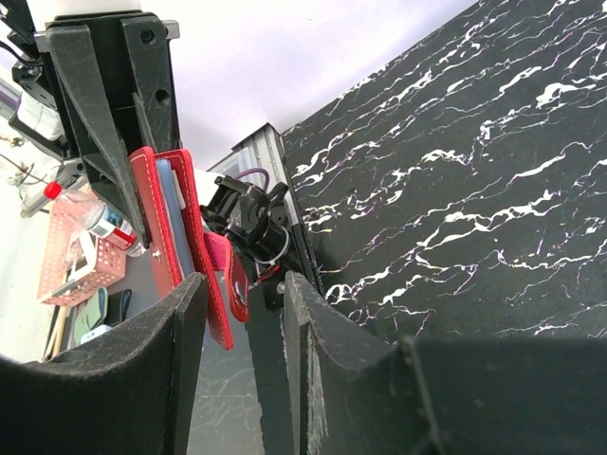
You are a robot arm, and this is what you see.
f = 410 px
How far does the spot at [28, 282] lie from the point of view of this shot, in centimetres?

229.9

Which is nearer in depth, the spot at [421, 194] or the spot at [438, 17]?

spot at [421, 194]

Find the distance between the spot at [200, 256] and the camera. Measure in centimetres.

18.6

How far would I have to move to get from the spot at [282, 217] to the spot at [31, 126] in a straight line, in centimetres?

37.1

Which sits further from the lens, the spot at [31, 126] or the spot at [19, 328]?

spot at [19, 328]

